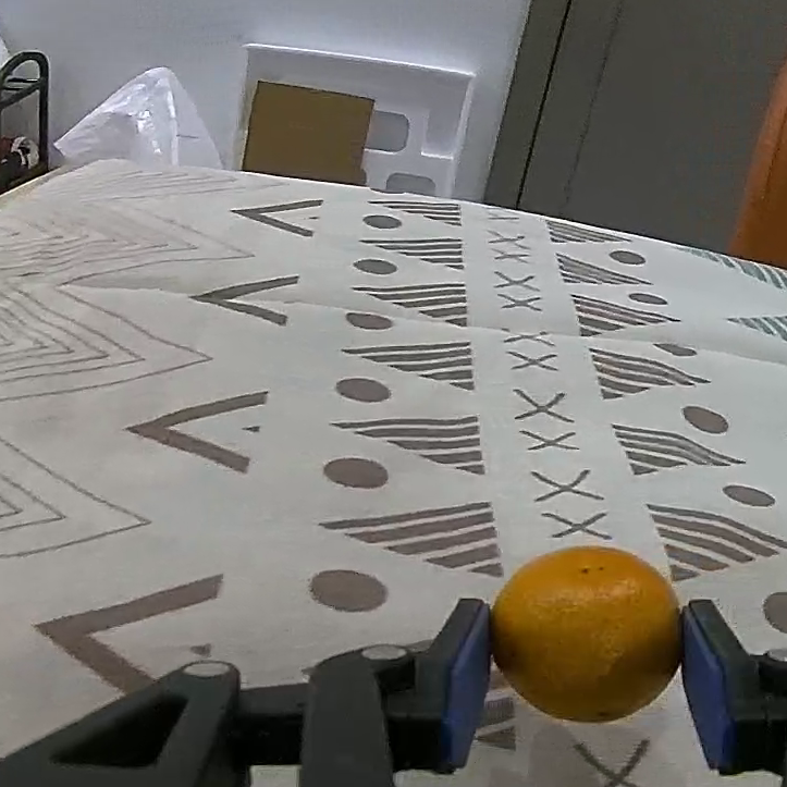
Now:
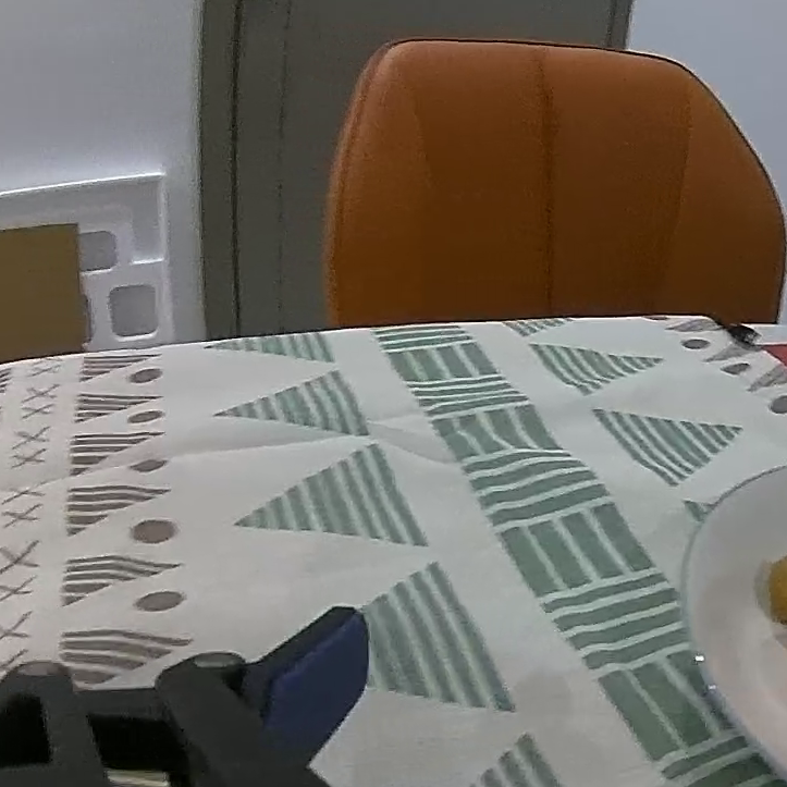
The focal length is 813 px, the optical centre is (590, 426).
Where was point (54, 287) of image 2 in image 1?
[334, 155]
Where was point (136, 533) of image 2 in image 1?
[687, 417]
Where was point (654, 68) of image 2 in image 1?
out of view
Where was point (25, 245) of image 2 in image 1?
[313, 106]
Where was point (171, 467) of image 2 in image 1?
[701, 359]
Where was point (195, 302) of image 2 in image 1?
hidden
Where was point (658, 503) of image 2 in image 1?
out of view
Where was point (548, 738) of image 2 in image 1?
out of view
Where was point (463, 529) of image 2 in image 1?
out of view
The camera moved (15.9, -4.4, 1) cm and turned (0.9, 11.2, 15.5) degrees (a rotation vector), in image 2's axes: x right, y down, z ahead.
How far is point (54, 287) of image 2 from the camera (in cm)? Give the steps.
Same point in image 1: (334, 155)
Lens distortion: too large to triangulate
Depth ≈ 131.9 cm
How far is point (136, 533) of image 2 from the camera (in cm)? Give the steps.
Same point in image 1: (687, 417)
Lens distortion: too large to triangulate
Depth ≈ 28.8 cm
